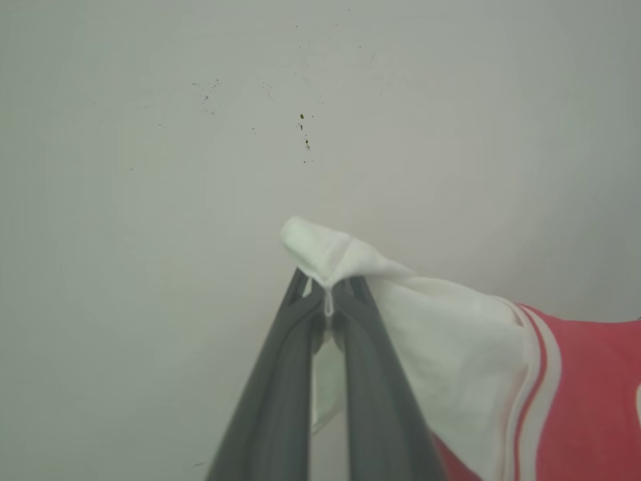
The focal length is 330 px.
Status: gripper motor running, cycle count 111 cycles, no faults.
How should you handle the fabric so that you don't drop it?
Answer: Keep a firm grip and move slowly
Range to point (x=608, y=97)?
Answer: 447 mm.
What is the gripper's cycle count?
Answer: 111 cycles
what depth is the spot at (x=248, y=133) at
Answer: 352 mm.
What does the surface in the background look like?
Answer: Pale, plain, with small dark specks
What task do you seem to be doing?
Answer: Picking up or moving a cloth
